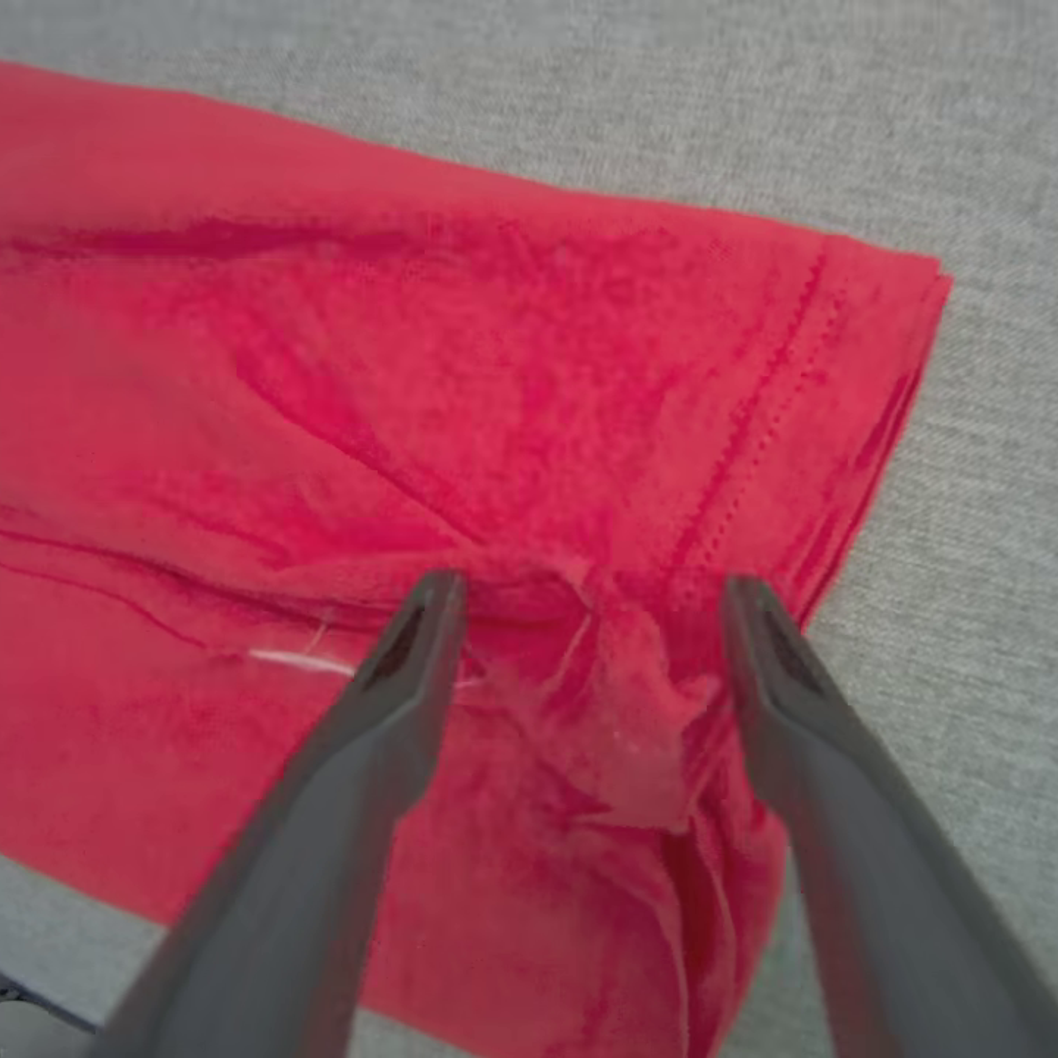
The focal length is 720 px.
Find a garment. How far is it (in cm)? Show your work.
Pixel: (131, 362)
Edge pixels: (123, 906), (292, 123)
Apparent span = sqrt((292 - 123)**2 + (906 - 123)**2) = 801 px
True span ~ 15.0 cm
Distance = focal length * true span / apparent span = 720 * 15.0 / 801 = 13.5 cm
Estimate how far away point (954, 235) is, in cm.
11.5
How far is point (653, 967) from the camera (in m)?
0.11
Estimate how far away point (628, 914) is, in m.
0.11
